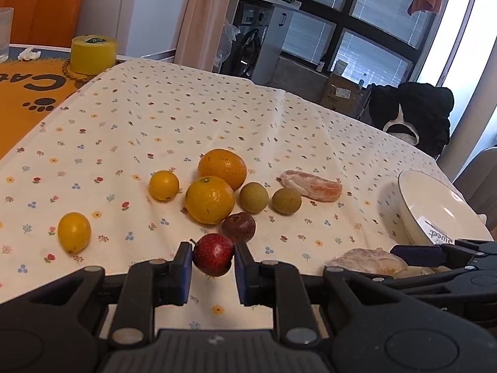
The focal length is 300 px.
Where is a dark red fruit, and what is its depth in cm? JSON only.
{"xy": [237, 226], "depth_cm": 22.3}
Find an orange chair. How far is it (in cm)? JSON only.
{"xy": [39, 8], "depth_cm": 78.9}
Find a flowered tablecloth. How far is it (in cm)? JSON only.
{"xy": [178, 111], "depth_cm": 38.4}
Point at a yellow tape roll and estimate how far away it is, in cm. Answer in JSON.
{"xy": [94, 53], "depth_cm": 41.1}
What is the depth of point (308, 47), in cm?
261.3
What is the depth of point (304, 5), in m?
2.411
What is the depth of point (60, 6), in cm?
77.1
